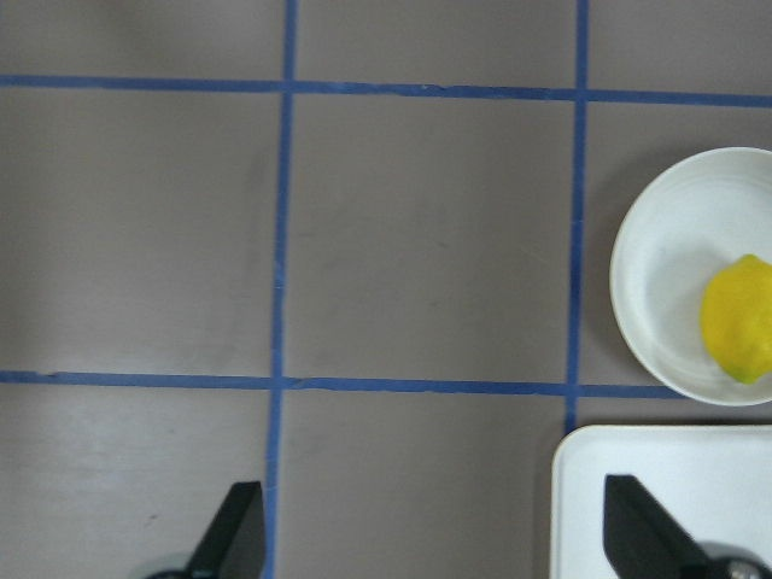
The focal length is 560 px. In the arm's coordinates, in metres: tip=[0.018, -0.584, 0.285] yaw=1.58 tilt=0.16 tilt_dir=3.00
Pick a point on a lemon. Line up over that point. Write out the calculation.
Lemon: pixel (736, 316)
Spot straight below the gripper: (398, 384)
Offset right in the image ≈ 0.242 m
Offset up in the image ≈ 0.049 m
Image right, in the arm's axes = (cos(yaw), sin(yaw)) = (cos(1.58), sin(1.58)) = (-0.009, 1.000)
Image up, in the arm's axes = (-sin(yaw), cos(yaw)) = (-1.000, -0.009)
Move = offset right × image right + offset up × image up = 0.242 × (-0.009, 1.000) + 0.049 × (-1.000, -0.009) = (-0.051, 0.242) m
Target = tip + move = (0.018, -0.584) + (-0.051, 0.242) = (-0.033, -0.342) m
Length of the move = √((-0.051)² + 0.242²) = 0.247 m
Already lined up (within 0.02 m)? 0.247 ≥ 0.02, so no
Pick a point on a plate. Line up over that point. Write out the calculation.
Plate: pixel (703, 216)
Spot straight below the gripper: (398, 384)
Offset right in the image ≈ 0.246 m
Offset up in the image ≈ 0.129 m
Image right, in the arm's axes = (cos(yaw), sin(yaw)) = (cos(1.58), sin(1.58)) = (-0.009, 1.000)
Image up, in the arm's axes = (-sin(yaw), cos(yaw)) = (-1.000, -0.009)
Move = offset right × image right + offset up × image up = 0.246 × (-0.009, 1.000) + 0.129 × (-1.000, -0.009) = (-0.131, 0.245) m
Target = tip + move = (0.018, -0.584) + (-0.131, 0.245) = (-0.113, -0.339) m
Length of the move = √((-0.131)² + 0.245²) = 0.278 m
Already lined up (within 0.02 m)? 0.278 ≥ 0.02, so no
